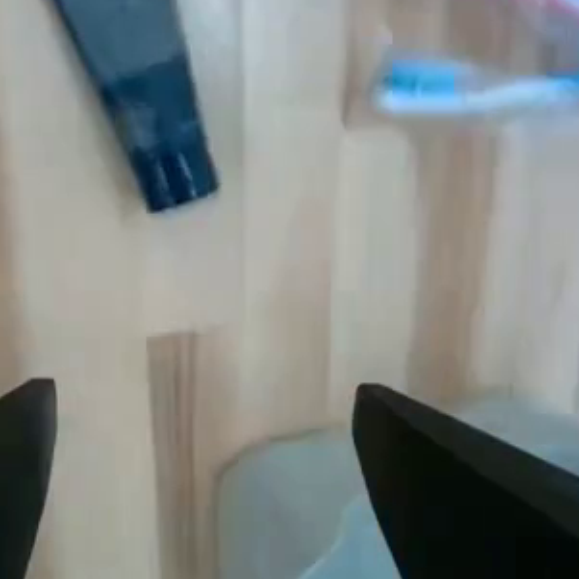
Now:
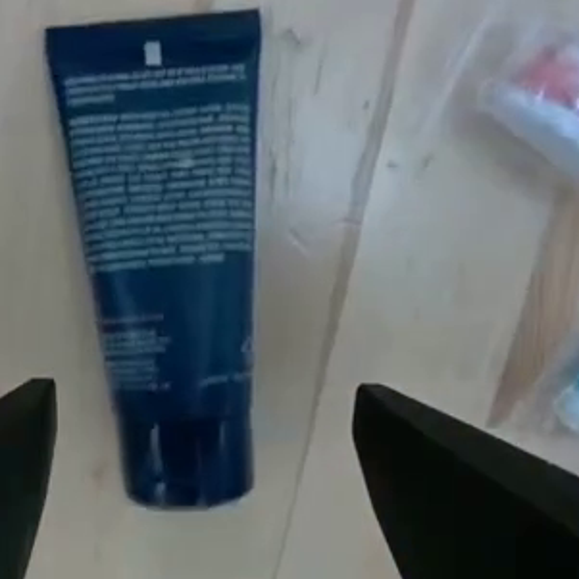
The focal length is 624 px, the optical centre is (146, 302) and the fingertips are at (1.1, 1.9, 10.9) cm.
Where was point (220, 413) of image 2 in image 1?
[190, 144]
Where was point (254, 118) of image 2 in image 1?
out of view
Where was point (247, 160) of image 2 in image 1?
out of view
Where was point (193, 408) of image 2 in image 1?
[174, 145]
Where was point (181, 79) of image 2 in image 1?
out of view
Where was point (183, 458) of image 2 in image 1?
[176, 173]
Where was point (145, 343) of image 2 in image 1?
[139, 114]
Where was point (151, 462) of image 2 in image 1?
[160, 184]
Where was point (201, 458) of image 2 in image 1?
[186, 169]
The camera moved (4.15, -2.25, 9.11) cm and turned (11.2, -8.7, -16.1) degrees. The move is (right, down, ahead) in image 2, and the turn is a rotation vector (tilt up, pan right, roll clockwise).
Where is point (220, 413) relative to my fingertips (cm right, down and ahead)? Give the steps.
In image 1: (190, 144)
Lens distortion: small
Without the rotation = (190, 144) rotated by (-11.2, 8.7, 16.1) degrees = (309, 297)
Parallax in y = 297 − 413 = -116 px
Pixels from centre = 297 − 302 = -5 px
Depth = (focal length × move down − pixels from centre × move ahead) / parallax = (624 × (-2.25) − (-5) × 9.11) / (-116) = (-1404 − (-45.55)) / (-116) = -1358.45 / (-116) = 11.7 cm
Right of the camera = (x − centre x) × depth / focal length = (220 − 146) × 11.7 / 624 = 1.4 cm
Down from the camera = (y − centre y) × depth / focal length = (413 − 302) × 11.7 / 624 = 2.1 cm
From the fingertips = (right, down, depth) − fingertips = (1.4, 2.1, 11.7) − (1.1, 1.9, 10.9) = (0.3, 0.2, 0.8) cm
Between the fingers? maybe
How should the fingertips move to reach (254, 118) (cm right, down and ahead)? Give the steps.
In image 1: out of view, so can't triangulate
Depth by eye ≈ 12.7 cm
Right of the camera = (x − centre x) × depth / focal length = (254 − 146) × 12.7 / 624 = 2.2 cm
Down from the camera = (y − centre y) × depth / focal length = (118 − 302) × 12.7 / 624 = -3.7 cm
From the fingertips = (right, down, depth) − fingertips = (2.2, -3.7, 12.7) − (1.1, 1.9, 10.9) = (1.1, -5.6, 1.8) cm
Between the fingers? no
